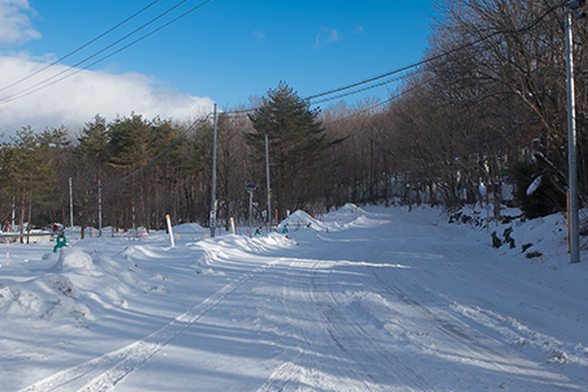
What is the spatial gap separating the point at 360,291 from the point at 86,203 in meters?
52.9

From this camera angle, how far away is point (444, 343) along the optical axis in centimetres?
649

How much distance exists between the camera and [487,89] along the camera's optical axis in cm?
2274

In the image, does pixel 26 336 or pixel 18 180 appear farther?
pixel 18 180

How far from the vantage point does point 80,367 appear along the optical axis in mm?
5418

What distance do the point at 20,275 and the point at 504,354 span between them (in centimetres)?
938

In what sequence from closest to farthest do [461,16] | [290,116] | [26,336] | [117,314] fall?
[26,336], [117,314], [461,16], [290,116]

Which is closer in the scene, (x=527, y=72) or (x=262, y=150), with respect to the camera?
(x=527, y=72)

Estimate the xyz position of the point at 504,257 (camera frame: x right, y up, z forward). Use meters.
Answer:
(6.38, -1.88, 16.29)

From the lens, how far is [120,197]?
6141 centimetres

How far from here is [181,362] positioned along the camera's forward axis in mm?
5672

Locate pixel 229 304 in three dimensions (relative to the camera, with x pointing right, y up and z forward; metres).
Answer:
(-1.13, -1.89, 9.14)

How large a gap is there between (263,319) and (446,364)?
3.06 metres

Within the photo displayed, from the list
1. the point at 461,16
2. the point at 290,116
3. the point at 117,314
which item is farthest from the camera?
the point at 290,116

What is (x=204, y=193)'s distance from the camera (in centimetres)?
6875

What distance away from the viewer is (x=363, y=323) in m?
7.61

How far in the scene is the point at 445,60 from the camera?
908 inches

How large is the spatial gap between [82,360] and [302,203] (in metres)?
57.8

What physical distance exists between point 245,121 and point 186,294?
61.6 metres

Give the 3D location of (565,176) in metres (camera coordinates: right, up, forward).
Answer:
(8.35, 0.58, 16.67)

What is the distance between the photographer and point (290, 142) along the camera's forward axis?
50.6 metres

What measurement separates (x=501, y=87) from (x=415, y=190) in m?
56.1
